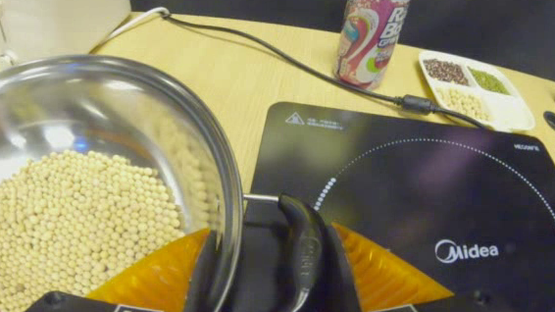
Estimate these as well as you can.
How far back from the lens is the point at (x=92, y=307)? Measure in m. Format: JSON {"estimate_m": 0.07}
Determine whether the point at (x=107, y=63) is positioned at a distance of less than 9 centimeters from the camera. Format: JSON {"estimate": false}
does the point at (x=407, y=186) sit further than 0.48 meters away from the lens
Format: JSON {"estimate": false}
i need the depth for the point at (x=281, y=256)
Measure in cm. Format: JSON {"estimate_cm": 17}
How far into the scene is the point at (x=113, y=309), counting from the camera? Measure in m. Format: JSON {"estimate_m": 0.07}
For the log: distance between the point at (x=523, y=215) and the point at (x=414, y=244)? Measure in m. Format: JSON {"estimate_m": 0.10}
